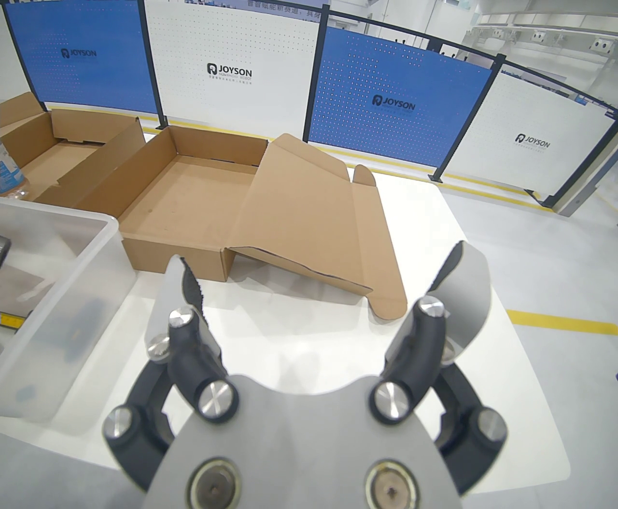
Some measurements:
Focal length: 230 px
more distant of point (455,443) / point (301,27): Point (301,27).
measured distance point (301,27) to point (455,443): 2.42 metres.
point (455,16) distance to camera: 2.06 metres.
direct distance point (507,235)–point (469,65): 1.42 metres.
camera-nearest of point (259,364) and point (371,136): Point (259,364).
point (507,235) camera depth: 1.88 metres.
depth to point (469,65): 1.74 metres.
